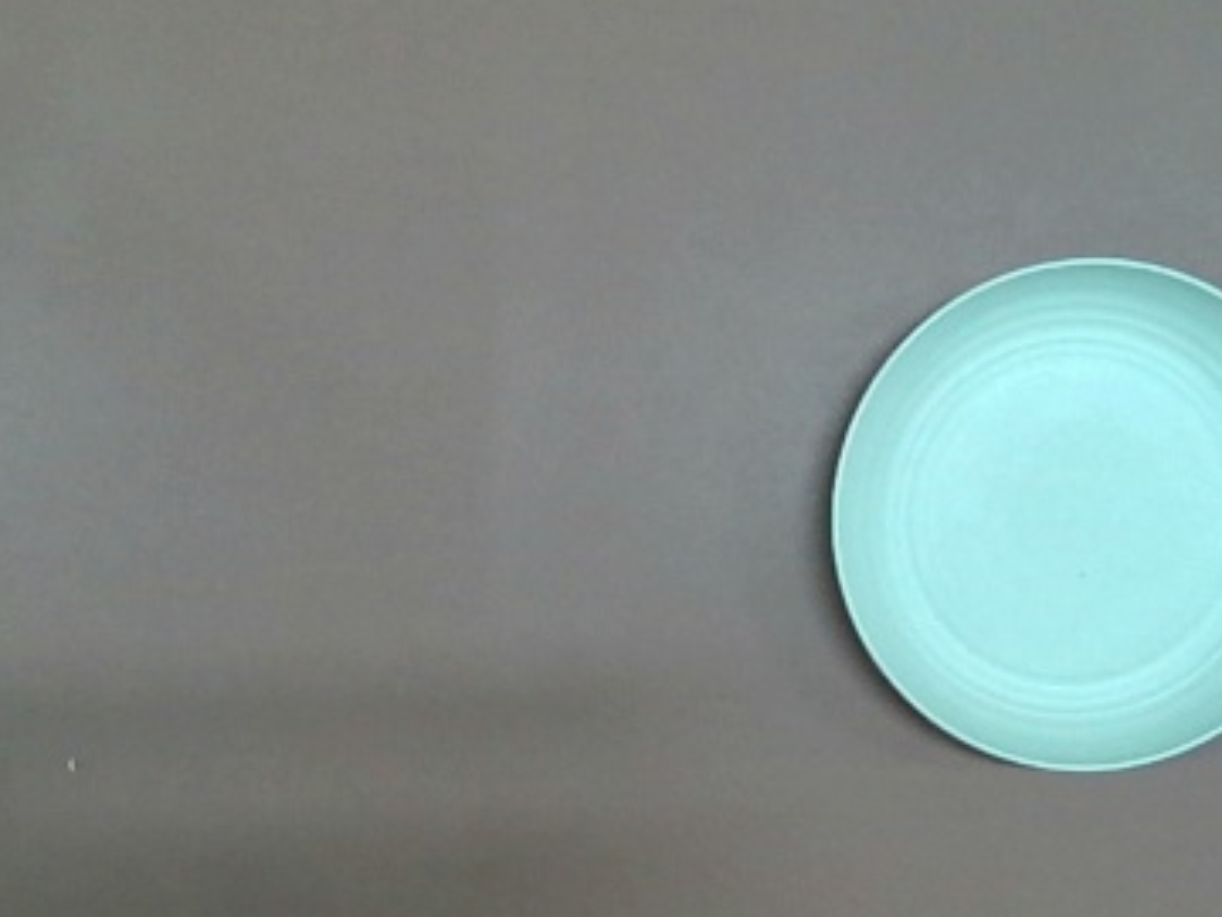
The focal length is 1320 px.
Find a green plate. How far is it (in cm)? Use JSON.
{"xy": [1091, 504], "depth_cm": 59.6}
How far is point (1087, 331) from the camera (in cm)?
58.9
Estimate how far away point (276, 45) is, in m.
0.603
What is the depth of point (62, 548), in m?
0.625
